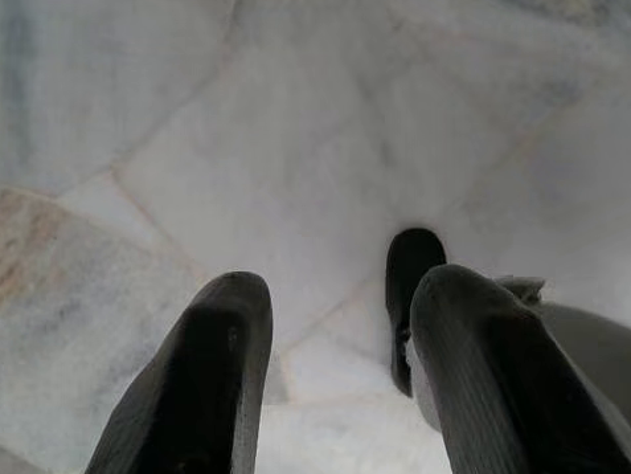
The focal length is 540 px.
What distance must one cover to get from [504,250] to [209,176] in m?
0.369

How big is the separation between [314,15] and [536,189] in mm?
339

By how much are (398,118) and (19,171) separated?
1.616ft

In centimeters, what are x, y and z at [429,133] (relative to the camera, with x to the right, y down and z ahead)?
(13.6, -12.4, 65.0)

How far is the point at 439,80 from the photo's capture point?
650 mm

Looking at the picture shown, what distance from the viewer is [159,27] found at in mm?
679

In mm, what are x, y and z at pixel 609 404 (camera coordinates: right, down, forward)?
(36, 21, 66)

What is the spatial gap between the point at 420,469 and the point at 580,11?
0.578 metres

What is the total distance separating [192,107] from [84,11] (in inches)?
7.55

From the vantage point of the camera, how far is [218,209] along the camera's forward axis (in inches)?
26.43

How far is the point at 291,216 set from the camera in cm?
66.3

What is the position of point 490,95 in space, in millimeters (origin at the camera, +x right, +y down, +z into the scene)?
(206, -166, 645)

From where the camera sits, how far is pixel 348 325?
0.657 m

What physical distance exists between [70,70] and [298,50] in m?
0.295

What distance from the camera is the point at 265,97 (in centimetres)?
66.6

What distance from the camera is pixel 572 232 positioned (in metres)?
0.638

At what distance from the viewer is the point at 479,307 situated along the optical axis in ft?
0.259

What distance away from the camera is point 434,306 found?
9.2 cm
